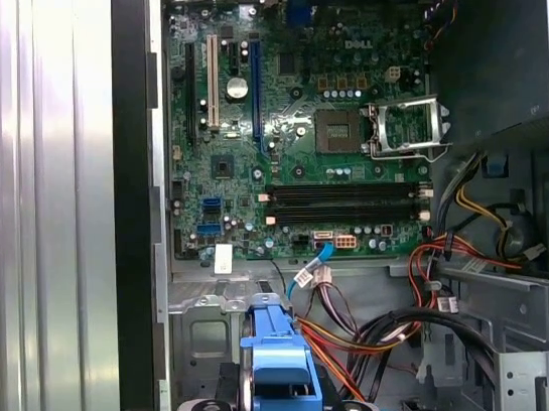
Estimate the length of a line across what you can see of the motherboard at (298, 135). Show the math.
Actual span ≈ 22.9 cm
Edge pixels: (297, 14), (301, 257)
Apparent span = √((301 - 297)² + (257 - 14)²) = 243 px
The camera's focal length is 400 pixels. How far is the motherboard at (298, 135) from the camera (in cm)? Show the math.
Distance from the camera = focal length × actual span / apparent span = 400 × 22.9 / 243 = 37.7 cm
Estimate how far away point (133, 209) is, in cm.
21.7
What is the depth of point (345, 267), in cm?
38.1
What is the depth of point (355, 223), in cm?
37.2
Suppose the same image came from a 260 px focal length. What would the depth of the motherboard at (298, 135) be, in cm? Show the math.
Distance from the camera = focal length × actual span / apparent span = 260 × 22.9 / 243 = 24.5 cm
